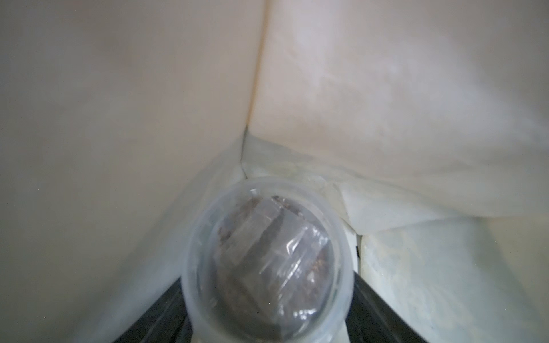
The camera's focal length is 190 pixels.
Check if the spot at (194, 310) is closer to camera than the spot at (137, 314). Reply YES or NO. YES.
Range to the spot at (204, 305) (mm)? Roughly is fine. 73
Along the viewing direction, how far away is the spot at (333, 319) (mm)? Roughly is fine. 73
